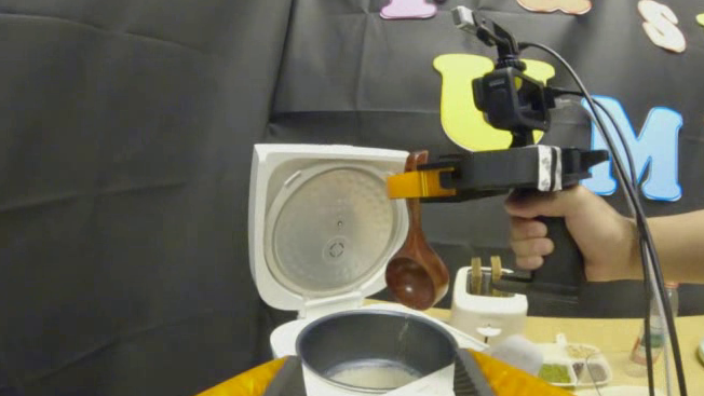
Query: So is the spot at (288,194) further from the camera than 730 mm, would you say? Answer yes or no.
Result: no
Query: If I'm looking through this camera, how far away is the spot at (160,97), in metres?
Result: 0.725 m from the camera.
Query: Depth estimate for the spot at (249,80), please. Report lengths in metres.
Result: The depth is 0.960 m.
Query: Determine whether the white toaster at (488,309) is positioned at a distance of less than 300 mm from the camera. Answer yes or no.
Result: no
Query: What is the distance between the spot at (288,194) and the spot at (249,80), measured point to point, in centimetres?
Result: The distance is about 71.6 cm.
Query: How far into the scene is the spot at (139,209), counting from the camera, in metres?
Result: The spot at (139,209) sits about 0.708 m away.
